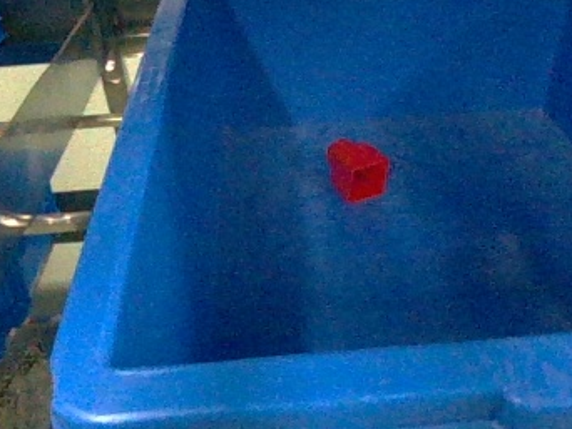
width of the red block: 5 cm
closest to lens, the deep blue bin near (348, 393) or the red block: the deep blue bin
